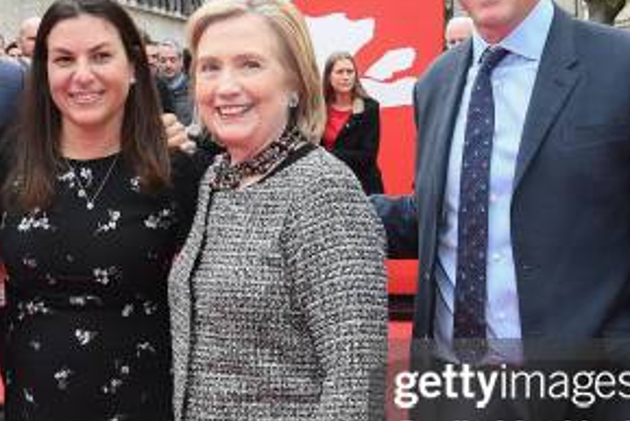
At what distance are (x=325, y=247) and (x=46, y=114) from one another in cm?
79

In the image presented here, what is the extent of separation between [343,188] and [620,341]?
569 millimetres

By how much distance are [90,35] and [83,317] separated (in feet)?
1.90

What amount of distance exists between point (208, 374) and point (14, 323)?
1.72 ft

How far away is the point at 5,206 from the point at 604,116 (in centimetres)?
123

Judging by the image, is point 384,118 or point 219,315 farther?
point 384,118

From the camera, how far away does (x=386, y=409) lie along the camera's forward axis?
111 inches

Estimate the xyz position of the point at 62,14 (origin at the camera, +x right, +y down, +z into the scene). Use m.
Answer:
(-0.52, -0.41, 3.12)

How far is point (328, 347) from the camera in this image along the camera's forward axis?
269 cm

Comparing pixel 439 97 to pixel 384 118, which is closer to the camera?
pixel 439 97

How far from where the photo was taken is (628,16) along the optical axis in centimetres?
6384

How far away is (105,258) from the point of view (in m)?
3.00

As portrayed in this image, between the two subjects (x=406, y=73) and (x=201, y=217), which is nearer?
(x=201, y=217)

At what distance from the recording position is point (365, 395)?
105 inches

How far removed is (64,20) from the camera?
10.2 ft

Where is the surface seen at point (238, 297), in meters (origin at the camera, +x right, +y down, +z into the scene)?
(-0.14, 0.16, 2.75)

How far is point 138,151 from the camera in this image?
312cm

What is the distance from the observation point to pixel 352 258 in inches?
106

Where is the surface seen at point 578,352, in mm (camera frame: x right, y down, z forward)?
(475, 256, 2740)

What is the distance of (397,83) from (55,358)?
7447 mm

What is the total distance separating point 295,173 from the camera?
2790mm
